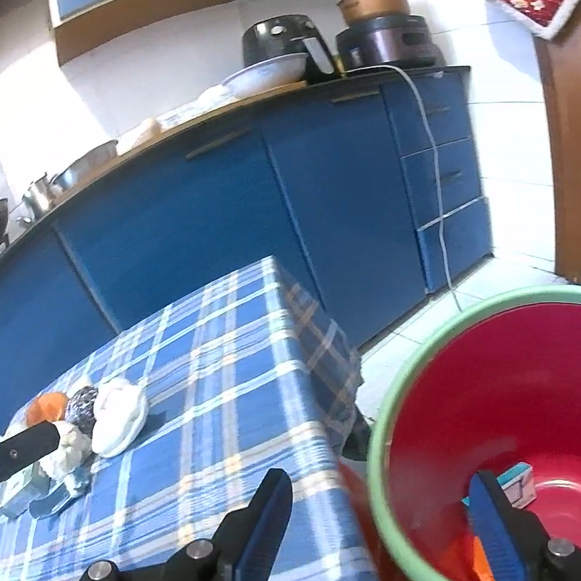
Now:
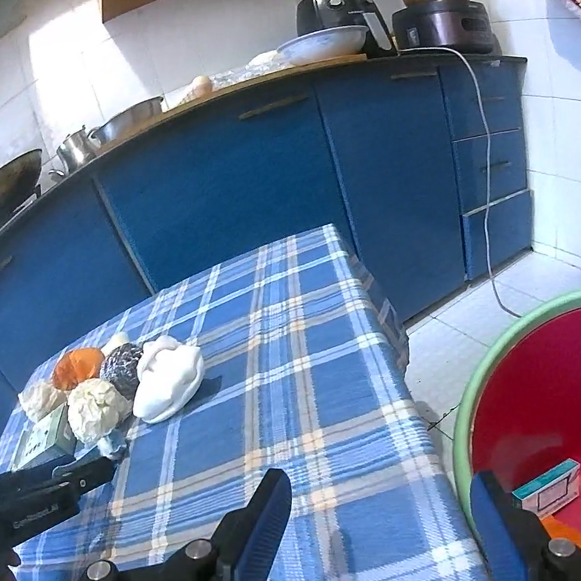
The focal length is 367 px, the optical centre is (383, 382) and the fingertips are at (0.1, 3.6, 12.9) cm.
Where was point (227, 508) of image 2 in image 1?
[165, 527]
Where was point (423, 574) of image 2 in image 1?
[315, 579]
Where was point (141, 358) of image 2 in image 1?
[97, 399]
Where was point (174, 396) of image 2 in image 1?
[124, 432]
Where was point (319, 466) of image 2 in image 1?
[235, 486]
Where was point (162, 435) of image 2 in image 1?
[117, 467]
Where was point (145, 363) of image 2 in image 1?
[100, 404]
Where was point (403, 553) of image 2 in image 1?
[298, 561]
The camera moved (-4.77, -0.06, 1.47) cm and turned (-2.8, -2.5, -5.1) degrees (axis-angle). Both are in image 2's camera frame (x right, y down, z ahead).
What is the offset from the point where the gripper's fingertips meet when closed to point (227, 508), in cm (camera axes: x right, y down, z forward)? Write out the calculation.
Match in image 1: (165, 527)
Lens distortion: too large to triangulate
Depth ≈ 17.7 cm
Right of the camera ≈ -8.4 cm
Down from the camera ≈ 6.8 cm
From the fingertips = (right, down, depth) - fingertips = (-8.4, 6.8, 17.7) - (0.1, 3.6, 12.9) = (-8.5, 3.2, 4.8) cm
If I closed now, would that point be between the fingertips? no
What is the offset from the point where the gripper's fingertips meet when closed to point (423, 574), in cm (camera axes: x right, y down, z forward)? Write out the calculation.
Match in image 1: (315, 579)
Lens distortion: too large to triangulate
Depth ≈ 13.6 cm
Right of the camera ≈ 1.7 cm
Down from the camera ≈ 7.9 cm
From the fingertips = (right, down, depth) - fingertips = (1.7, 7.9, 13.6) - (0.1, 3.6, 12.9) = (1.6, 4.3, 0.7) cm
If I closed now, would that point be between the fingertips? no
